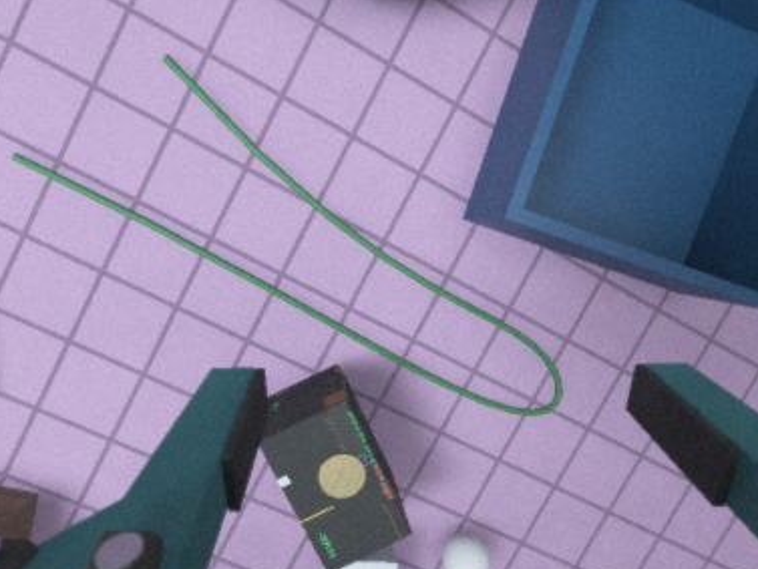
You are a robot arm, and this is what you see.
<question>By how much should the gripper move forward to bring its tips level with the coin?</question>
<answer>9.3 centimetres</answer>
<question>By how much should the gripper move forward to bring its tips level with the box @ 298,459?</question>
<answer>9.5 centimetres</answer>
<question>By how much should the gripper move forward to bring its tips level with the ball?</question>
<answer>11.8 centimetres</answer>
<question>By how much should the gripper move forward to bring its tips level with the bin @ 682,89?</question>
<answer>20.9 centimetres</answer>
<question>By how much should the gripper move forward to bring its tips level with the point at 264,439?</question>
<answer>9.6 centimetres</answer>
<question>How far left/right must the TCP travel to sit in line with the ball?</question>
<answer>right by 4.3 centimetres</answer>
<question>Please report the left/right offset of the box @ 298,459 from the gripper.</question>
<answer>left by 4.5 centimetres</answer>
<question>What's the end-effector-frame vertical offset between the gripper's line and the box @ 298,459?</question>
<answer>down by 9.7 centimetres</answer>
